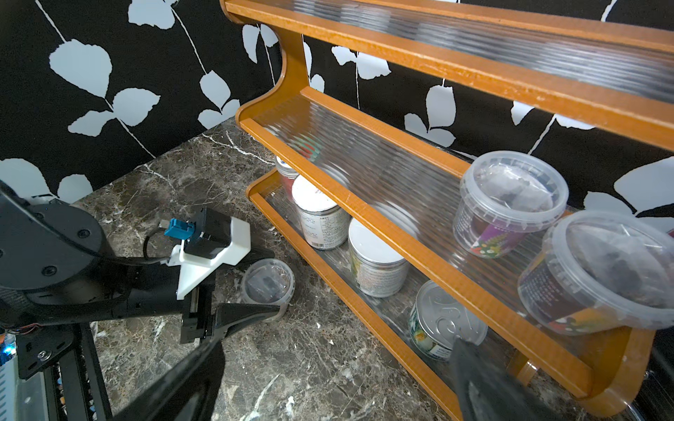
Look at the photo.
Estimate how far the cup at pixel <268, 282> lies from the shelf cups at pixel <510, 203> in the physical scene. Report lengths in inches. Answer in a sentence.

The 3D distance between the shelf cups at pixel <510, 203> and the cup at pixel <268, 282> comes to 11.4 inches.

Estimate how far point <233, 340> lies from point <602, 347> in the physical scene. Report lengths in inches. Answer in a sentence.

The 3D distance between point <602, 347> and point <233, 340> comes to 15.3 inches.

Estimate how far point <218, 16> lies from point <550, 177> in the physical scene. Report lengths in inches. Answer in a sentence.

The 3D distance between point <550, 177> and point <218, 16> comes to 30.7 inches.

Estimate how far point <156, 235> lies from point <195, 276> in the physical scene. Report lengths in inches. Answer in a sentence.

The 3D distance between point <195, 276> and point <156, 235> comes to 12.7 inches.

Point <481, 258> — depth in inches? Answer in a sentence.

Point <481, 258> is at a depth of 8.5 inches.

